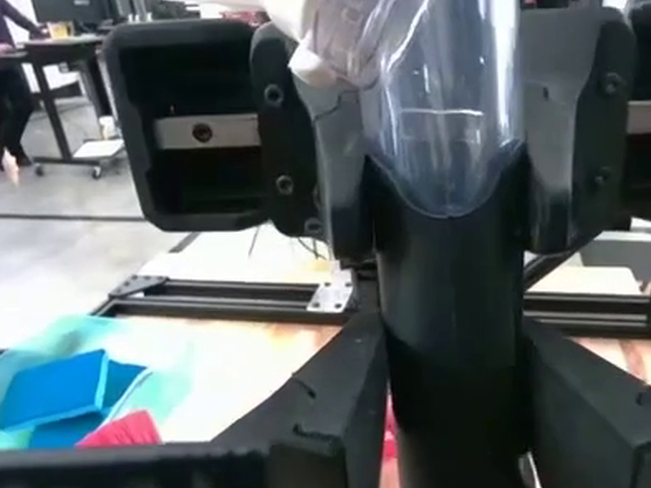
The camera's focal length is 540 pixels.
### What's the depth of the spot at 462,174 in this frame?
90 mm

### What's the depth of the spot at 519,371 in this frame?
95 mm

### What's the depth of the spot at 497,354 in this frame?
92 mm

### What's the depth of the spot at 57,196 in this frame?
3923 mm

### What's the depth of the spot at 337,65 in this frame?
95 mm

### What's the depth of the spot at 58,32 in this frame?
4113 mm

